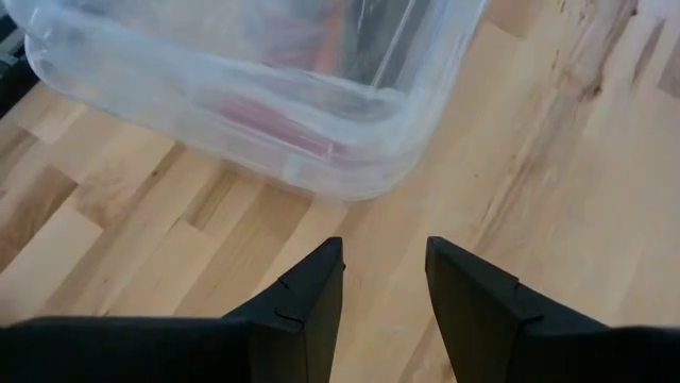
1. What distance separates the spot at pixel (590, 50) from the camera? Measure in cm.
Roughly 34.6 centimetres.
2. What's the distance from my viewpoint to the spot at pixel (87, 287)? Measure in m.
Roughly 0.268 metres.
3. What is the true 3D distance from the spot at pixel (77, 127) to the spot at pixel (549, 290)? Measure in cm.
Roughly 43.6 centimetres.
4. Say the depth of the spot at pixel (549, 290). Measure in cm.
Roughly 28.6 centimetres.
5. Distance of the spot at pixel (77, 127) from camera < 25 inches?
Yes.
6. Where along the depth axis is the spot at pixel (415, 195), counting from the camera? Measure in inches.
Roughly 11.9 inches.
